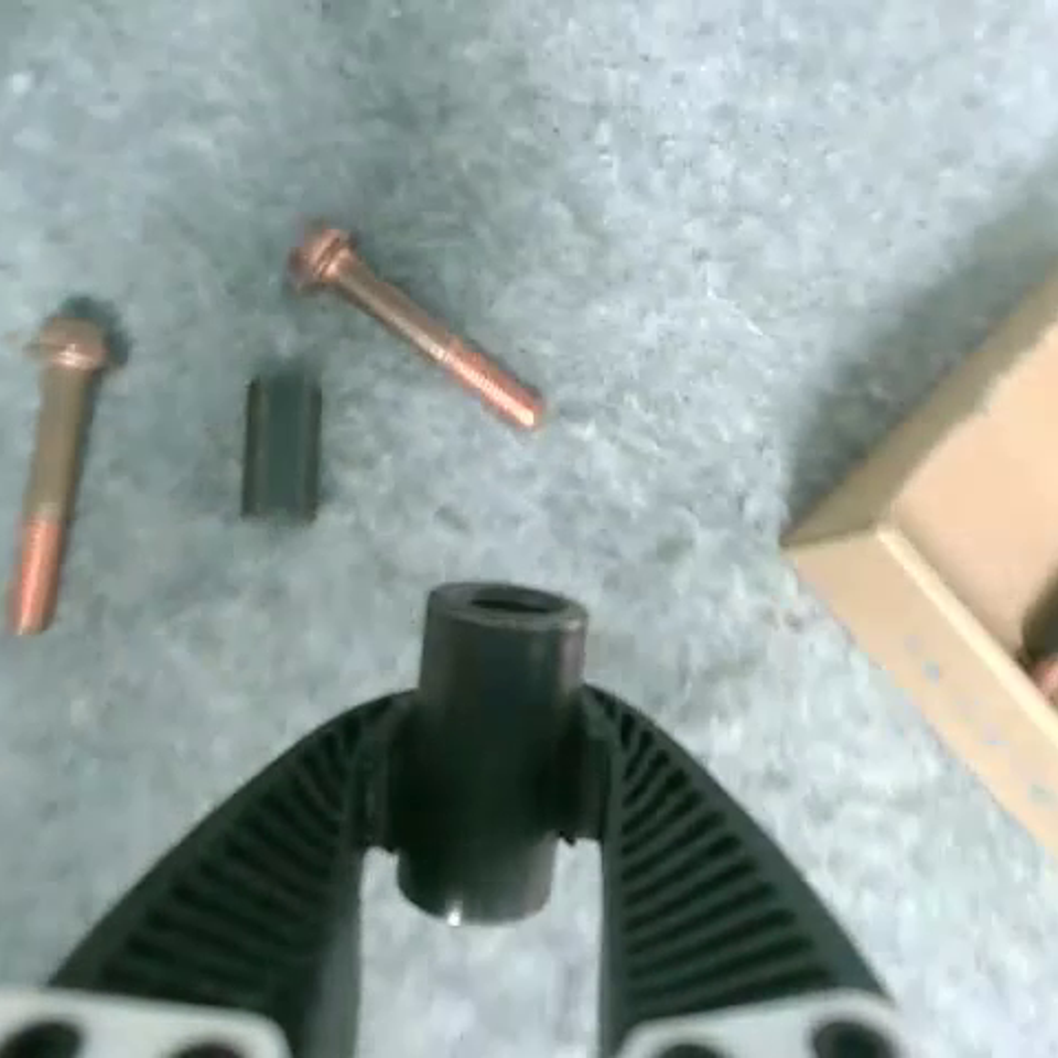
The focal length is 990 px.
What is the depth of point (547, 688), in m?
0.11
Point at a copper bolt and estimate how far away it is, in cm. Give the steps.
Position in the image: (322, 263)
Edge pixels: (298, 245), (539, 396)
Apparent size = sqrt((539 - 298)^2 + (396 - 245)^2) = 284 px
Physical size ≈ 6.9 cm
Depth = focal length * physical size / apparent size = 990 * 6.9 / 284 = 24.1 cm
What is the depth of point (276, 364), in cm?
24.7
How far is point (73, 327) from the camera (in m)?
0.23
